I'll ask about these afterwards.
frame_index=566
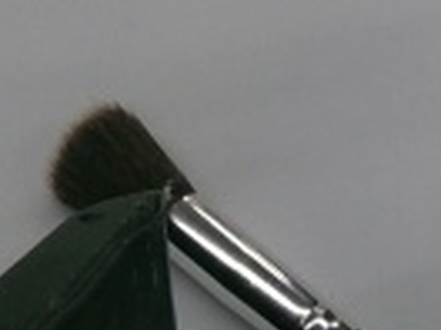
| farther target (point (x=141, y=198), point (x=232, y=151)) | point (x=232, y=151) |
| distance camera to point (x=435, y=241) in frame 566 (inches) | 6.3 |
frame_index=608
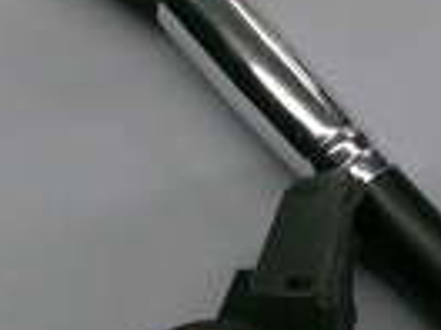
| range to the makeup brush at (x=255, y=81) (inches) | 4.2 |
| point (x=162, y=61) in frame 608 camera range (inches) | 5.1 |
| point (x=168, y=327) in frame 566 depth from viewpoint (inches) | 3.9 |
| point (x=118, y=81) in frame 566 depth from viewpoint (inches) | 7.7 |
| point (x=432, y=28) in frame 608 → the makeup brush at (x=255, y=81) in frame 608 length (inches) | 1.7 |
